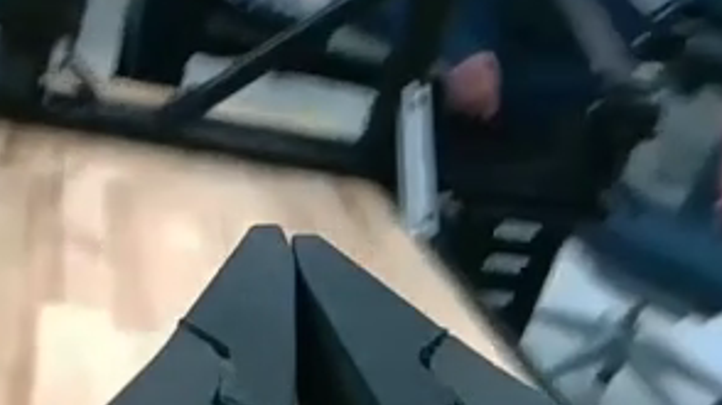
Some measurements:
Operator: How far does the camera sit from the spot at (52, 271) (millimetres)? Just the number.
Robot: 487
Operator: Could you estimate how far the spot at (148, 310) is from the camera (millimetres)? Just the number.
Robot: 489
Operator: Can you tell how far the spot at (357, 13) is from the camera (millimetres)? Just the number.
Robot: 801
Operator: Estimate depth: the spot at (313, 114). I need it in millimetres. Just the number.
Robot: 874
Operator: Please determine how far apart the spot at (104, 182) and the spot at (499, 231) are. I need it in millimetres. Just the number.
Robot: 512
